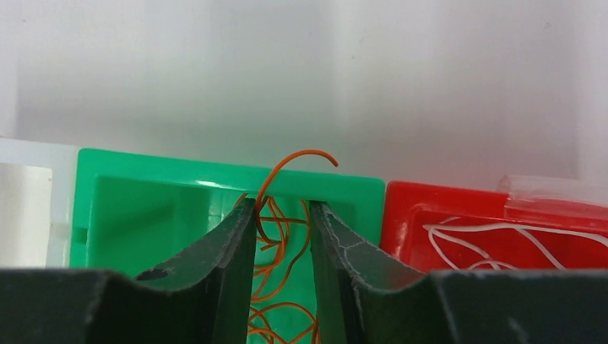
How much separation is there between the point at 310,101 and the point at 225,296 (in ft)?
0.51

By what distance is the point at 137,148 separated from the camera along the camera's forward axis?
0.725 ft

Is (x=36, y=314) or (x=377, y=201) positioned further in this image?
(x=377, y=201)

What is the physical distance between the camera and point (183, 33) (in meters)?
0.22

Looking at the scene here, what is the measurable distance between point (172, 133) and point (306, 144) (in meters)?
0.08

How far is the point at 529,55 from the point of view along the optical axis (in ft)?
0.67

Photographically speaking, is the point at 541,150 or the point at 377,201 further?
the point at 541,150

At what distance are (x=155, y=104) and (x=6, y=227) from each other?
0.427 ft

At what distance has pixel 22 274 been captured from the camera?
33mm

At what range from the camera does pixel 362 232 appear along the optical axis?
0.14m

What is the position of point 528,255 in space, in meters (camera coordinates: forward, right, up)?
(0.188, 0.112, -0.042)

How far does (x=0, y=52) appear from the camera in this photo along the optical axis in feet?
0.74

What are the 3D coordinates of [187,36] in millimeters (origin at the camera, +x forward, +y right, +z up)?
(217, -71, 83)

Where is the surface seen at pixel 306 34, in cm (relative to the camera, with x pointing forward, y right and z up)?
(21.1, 0.1, 8.0)

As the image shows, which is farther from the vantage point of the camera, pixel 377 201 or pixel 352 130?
pixel 352 130

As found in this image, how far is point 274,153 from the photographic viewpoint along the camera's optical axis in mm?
215

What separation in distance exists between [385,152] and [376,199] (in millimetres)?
81

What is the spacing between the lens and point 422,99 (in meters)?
0.21

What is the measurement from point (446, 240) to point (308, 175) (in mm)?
96

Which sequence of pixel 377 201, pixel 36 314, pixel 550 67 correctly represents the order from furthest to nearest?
1. pixel 550 67
2. pixel 377 201
3. pixel 36 314

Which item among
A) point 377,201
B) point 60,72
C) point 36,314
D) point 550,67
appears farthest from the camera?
point 60,72

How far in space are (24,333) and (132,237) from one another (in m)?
0.15

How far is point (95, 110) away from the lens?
0.730ft
